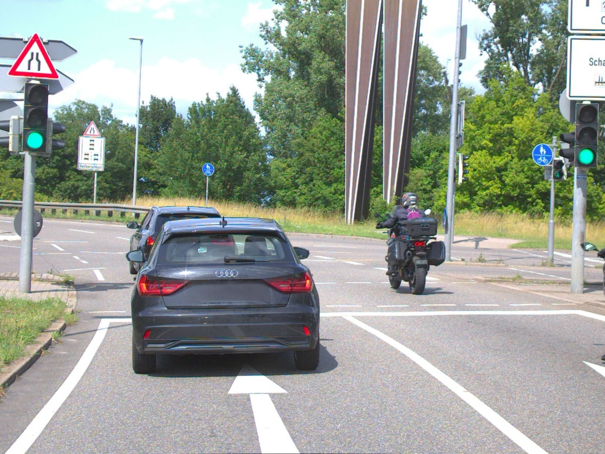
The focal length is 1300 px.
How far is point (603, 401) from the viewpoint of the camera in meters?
10.4

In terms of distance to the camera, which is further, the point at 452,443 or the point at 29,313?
the point at 29,313

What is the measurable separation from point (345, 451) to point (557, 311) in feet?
35.6

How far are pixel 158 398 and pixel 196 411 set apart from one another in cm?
87

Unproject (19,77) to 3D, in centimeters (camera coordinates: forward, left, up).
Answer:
(2092, 458, 241)

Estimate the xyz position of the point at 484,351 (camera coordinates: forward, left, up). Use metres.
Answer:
(13.66, -1.91, -1.30)

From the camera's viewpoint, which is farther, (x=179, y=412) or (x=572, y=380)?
(x=572, y=380)

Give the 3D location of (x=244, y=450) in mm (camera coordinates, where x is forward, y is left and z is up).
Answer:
(8153, 363, -1395)

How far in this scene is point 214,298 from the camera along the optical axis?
1130cm

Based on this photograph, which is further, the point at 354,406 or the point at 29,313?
the point at 29,313

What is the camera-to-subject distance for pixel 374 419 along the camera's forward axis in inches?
371

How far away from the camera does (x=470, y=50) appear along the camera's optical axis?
112 feet

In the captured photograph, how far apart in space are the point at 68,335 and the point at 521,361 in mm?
5094

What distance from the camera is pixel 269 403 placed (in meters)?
10.1

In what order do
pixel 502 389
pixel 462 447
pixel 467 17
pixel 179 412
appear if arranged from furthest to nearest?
pixel 467 17 → pixel 502 389 → pixel 179 412 → pixel 462 447

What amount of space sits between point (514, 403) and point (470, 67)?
24893 millimetres

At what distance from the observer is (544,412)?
9.68m

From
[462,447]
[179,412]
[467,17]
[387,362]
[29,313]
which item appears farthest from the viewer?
[467,17]

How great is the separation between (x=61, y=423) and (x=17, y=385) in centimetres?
186

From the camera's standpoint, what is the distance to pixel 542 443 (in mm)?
8396

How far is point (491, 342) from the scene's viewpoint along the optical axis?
47.3 feet

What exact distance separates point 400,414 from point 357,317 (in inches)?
304

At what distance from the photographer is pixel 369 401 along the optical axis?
34.0 feet
